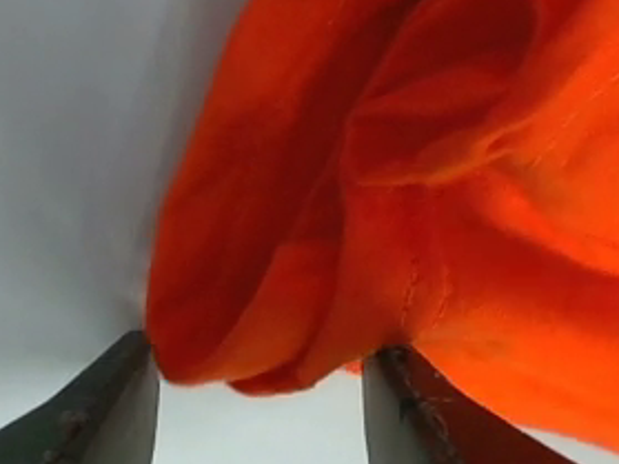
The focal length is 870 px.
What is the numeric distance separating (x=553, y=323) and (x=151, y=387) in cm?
6.4

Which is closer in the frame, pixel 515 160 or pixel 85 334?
pixel 515 160

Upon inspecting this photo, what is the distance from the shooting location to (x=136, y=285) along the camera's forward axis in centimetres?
14.6

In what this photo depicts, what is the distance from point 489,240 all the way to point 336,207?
0.98 inches

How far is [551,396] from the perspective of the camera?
146 mm

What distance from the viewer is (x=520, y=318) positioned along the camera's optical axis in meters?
0.13

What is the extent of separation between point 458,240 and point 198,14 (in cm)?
5.1

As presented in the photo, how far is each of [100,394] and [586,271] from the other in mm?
78

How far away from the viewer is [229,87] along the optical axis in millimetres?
119

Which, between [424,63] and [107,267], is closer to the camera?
[424,63]

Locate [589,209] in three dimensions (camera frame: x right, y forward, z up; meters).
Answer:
(0.040, 0.127, 0.003)

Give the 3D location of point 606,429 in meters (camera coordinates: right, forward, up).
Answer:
(0.052, 0.153, -0.035)

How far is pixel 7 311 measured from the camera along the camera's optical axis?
140mm

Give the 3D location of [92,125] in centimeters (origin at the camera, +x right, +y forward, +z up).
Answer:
(-3.3, 13.0, 1.6)

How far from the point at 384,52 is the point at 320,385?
7.8cm

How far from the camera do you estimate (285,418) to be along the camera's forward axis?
6.88 inches

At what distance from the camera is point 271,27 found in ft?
0.38

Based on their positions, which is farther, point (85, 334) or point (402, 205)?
point (85, 334)

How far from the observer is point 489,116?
0.368 ft

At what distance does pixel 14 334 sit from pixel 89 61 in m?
0.05

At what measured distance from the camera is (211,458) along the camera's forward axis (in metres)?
0.17
